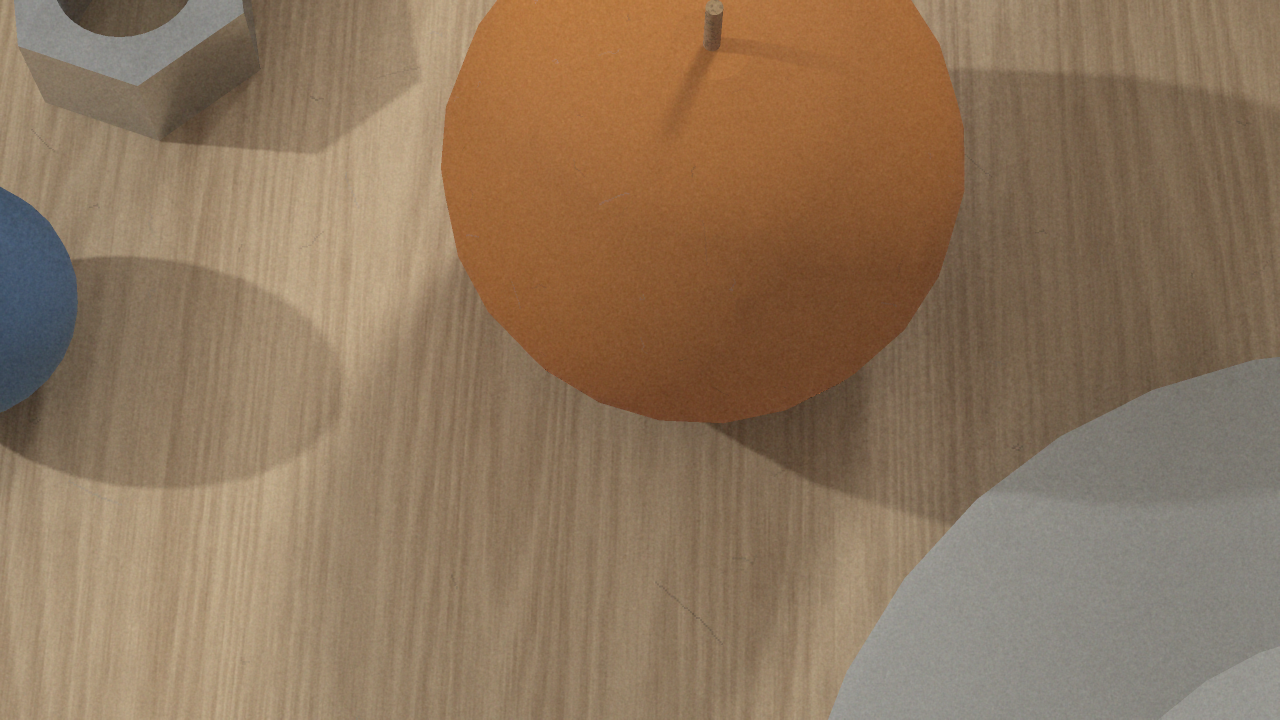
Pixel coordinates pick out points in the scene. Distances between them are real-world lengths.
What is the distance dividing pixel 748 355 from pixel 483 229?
0.044 meters

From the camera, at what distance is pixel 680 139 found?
32.9cm

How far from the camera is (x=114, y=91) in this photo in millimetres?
398

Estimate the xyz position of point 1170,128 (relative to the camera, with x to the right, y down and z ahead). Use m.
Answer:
(0.094, -0.041, 0.414)

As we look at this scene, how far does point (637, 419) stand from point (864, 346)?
2.16 inches

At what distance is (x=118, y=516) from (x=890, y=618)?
0.421 ft

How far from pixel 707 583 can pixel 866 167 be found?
0.271 ft

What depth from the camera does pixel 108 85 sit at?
0.396 metres

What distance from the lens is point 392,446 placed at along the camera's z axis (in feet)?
1.280

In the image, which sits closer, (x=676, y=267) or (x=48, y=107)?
(x=676, y=267)

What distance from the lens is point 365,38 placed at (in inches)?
16.50

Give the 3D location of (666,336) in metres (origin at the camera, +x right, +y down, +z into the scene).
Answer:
(0.004, -0.003, 0.339)

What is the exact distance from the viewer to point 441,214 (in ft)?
1.333

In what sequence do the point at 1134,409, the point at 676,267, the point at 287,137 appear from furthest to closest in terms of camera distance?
the point at 287,137
the point at 1134,409
the point at 676,267

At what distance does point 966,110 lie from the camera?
1.361 ft

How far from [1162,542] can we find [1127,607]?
12 mm

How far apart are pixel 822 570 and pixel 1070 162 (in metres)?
0.088

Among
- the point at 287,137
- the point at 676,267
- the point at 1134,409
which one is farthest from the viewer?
the point at 287,137

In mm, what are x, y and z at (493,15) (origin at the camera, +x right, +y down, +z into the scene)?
(-22, -53, 355)

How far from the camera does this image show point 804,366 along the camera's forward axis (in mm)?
347

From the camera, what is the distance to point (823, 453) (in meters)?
0.390

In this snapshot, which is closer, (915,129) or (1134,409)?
(915,129)
